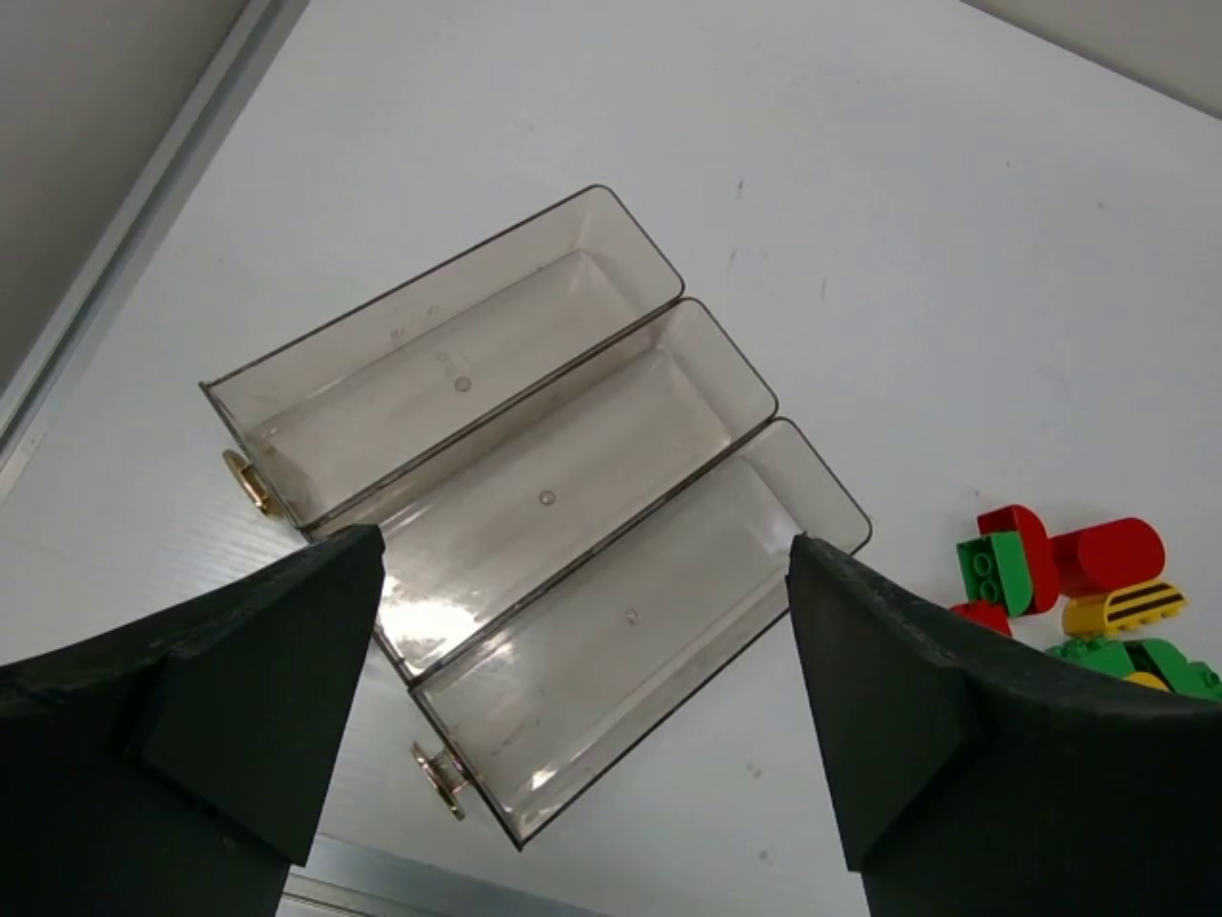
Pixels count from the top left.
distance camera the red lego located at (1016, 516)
430mm
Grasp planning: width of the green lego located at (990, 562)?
36mm
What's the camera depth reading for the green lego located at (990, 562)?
425mm
